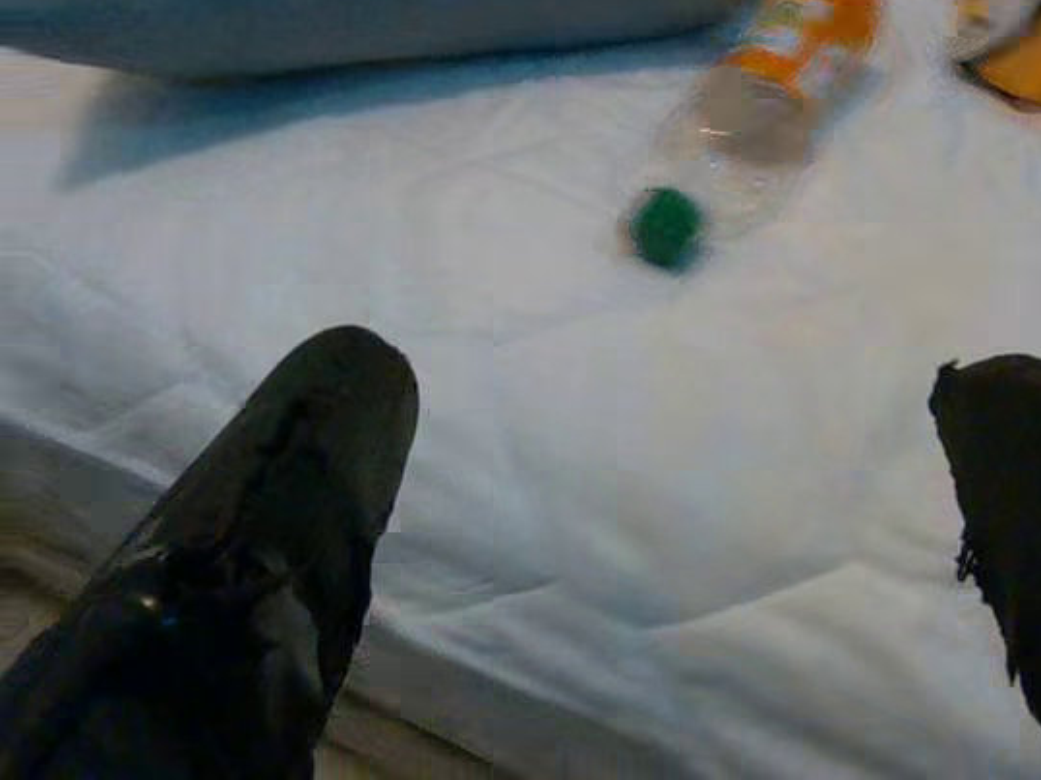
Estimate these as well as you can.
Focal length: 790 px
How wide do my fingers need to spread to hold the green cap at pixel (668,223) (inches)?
1.2 in
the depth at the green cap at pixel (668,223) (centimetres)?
31.5 cm
